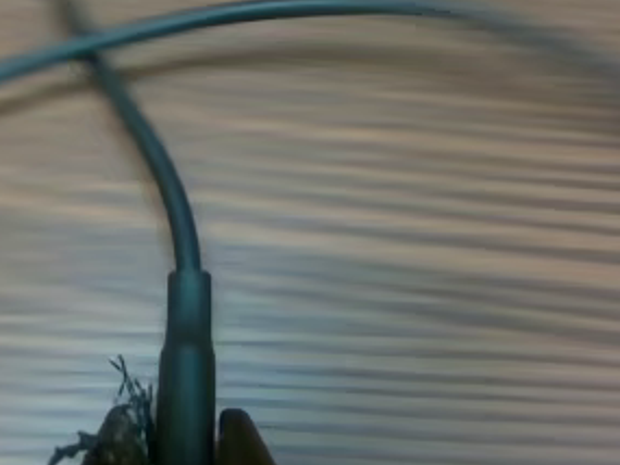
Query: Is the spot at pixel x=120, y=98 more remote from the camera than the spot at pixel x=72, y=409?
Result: yep
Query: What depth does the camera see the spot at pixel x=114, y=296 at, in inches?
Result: 4.5
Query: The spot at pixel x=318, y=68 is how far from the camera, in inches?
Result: 5.5
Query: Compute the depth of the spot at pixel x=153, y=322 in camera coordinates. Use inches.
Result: 4.5
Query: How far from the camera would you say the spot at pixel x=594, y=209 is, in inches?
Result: 5.3
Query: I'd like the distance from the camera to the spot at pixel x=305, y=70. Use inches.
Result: 5.5
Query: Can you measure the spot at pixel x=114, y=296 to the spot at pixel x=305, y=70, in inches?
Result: 2.3
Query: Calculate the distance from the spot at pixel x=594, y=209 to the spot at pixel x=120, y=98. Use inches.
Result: 3.5
